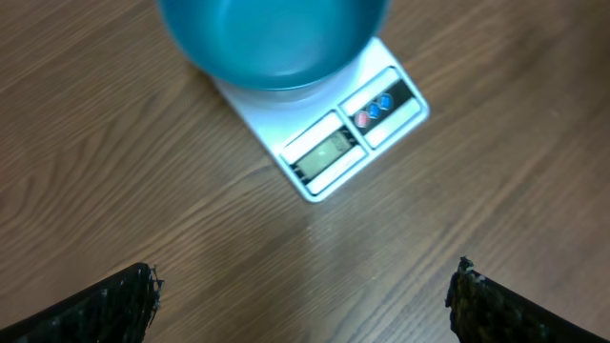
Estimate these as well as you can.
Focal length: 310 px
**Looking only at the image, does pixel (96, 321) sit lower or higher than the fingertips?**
lower

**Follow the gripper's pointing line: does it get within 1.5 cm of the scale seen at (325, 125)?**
no

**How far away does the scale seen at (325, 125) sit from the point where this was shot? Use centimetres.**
29.5 cm

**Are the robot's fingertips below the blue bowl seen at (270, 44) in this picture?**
yes

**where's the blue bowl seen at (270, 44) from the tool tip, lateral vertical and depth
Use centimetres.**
3.2 cm left / 5.3 cm up / 23.2 cm forward

